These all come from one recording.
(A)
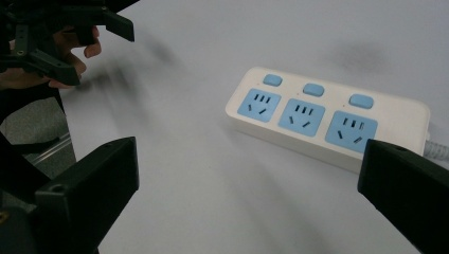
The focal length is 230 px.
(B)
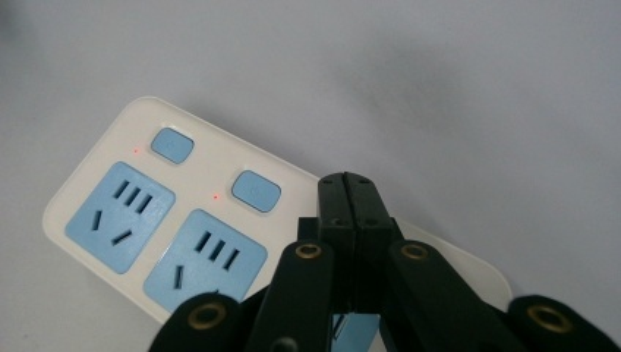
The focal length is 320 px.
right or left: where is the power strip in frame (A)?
right
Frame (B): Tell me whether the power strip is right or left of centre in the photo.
left
